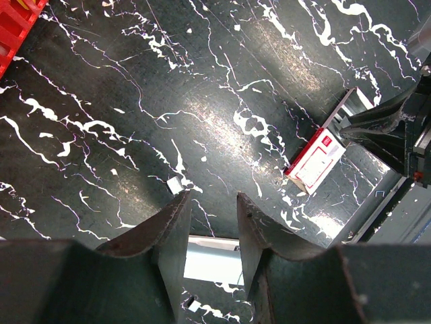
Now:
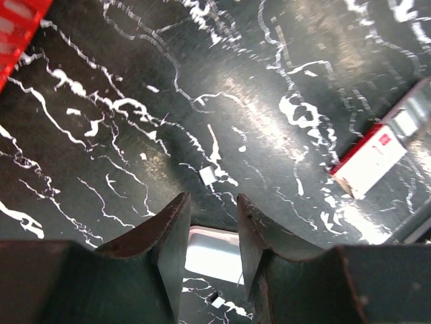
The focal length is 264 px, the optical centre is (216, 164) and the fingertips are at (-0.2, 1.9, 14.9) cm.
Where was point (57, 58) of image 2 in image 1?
[29, 88]
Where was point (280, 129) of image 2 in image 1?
[236, 139]
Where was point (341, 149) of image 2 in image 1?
[291, 153]
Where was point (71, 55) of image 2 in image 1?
[42, 85]
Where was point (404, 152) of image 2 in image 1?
[344, 151]
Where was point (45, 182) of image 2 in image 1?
[19, 203]
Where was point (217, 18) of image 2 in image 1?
[172, 49]
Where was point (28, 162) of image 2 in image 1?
[2, 185]
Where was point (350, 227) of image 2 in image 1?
[308, 223]
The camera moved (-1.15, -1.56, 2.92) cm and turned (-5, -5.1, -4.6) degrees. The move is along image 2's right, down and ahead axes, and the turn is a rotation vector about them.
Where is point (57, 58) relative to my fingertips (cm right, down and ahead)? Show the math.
Same point in image 1: (29, 88)
Lens distortion: small
Without the rotation = (29, 88) rotated by (5, 5.1, 4.6) degrees = (64, 54)
Parallax in x = 64 - 57 = 7 px, too small to triangulate
Depth: about 20.7 cm
Right of the camera: about -12.7 cm
Down from the camera: about -8.4 cm
Offset = (right, down, depth) - fingertips = (-12.7, -8.4, 20.7) - (-0.2, 1.9, 14.9) = (-12.5, -10.3, 5.8) cm
Between the fingers? no
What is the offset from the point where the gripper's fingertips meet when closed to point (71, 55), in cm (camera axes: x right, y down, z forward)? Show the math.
Same point in image 1: (42, 85)
Lens distortion: small
Without the rotation = (42, 85) rotated by (5, 5.1, 4.6) degrees = (77, 51)
Parallax in x = 77 - 71 = 6 px, too small to triangulate
Depth: about 20.8 cm
Right of the camera: about -11.6 cm
Down from the camera: about -8.7 cm
Offset = (right, down, depth) - fingertips = (-11.6, -8.7, 20.8) - (-0.2, 1.9, 14.9) = (-11.4, -10.6, 5.9) cm
Between the fingers? no
